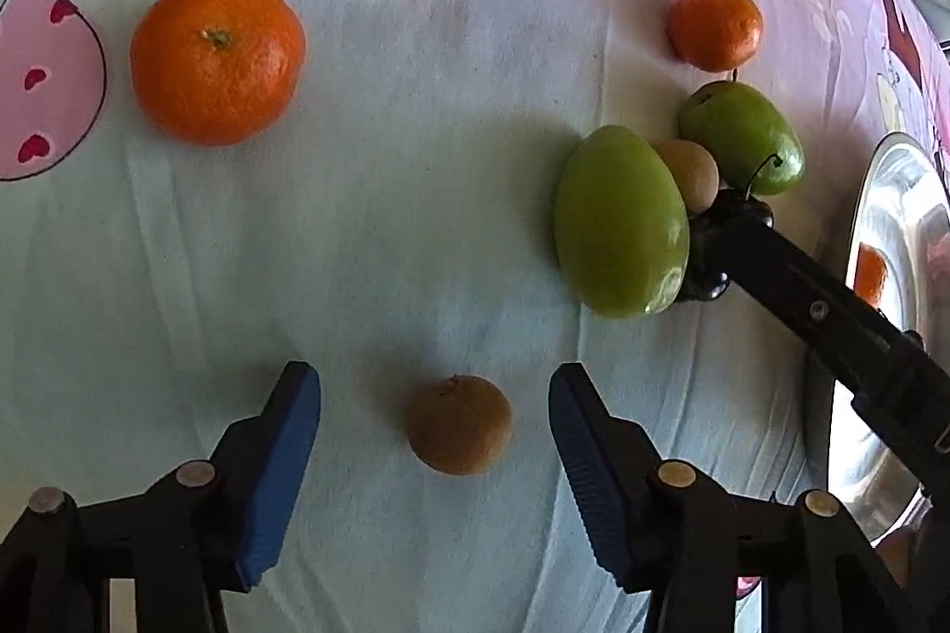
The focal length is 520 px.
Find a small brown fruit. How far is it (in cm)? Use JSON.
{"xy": [457, 426], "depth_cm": 11.3}
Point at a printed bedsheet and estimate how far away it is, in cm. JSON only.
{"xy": [390, 13], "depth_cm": 13.3}
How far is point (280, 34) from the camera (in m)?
0.100
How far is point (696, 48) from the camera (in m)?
0.158
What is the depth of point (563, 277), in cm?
14.3
